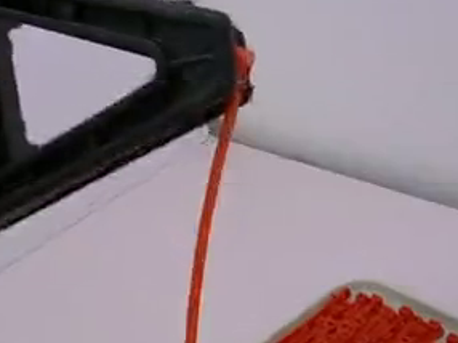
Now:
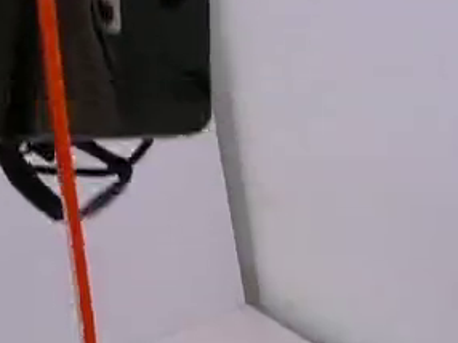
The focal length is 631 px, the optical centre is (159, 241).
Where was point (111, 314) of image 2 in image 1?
hidden
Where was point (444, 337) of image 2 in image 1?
[433, 114]
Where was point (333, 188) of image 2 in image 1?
out of view
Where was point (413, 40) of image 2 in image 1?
out of view
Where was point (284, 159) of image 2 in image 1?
out of view
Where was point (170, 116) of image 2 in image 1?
moved
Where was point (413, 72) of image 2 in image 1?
out of view
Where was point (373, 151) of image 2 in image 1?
out of view
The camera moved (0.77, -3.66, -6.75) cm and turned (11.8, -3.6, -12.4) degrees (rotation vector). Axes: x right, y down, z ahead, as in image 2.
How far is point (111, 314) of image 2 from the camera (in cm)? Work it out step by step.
Same point in image 1: hidden, so can't triangulate
Depth by eye ≈ 91.7 cm
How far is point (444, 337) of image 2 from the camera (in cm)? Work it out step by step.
Same point in image 1: (433, 114)
Lens distortion: small
Corrected for the turn = (433, 114) rotated by (-11.8, 3.6, 12.4) degrees = (486, 310)
Disparity in x = 486 - 444 = 42 px
Pixels from centre = 486 - 159 = 327 px
Depth = (focal length × move right - pixels from centre × move ahead) / disparity = (631 × 0.77 - 327 × (-6.75)) / 42 = (485.87 - (-2207.25)) / 42 = 2693.12 / 42 = 64.1 cm
